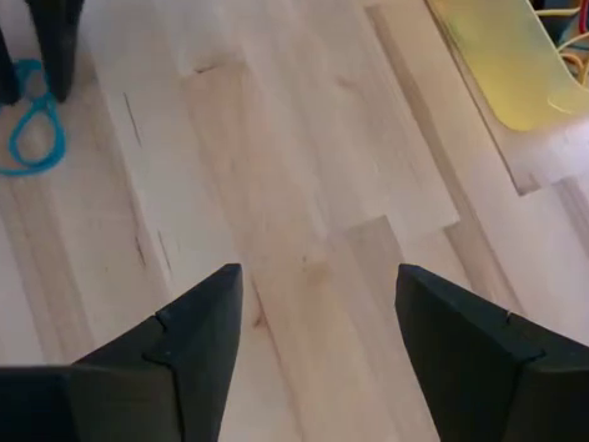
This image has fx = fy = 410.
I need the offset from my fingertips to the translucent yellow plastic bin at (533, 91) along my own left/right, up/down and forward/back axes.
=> 14 cm right, 4 cm up, 17 cm forward
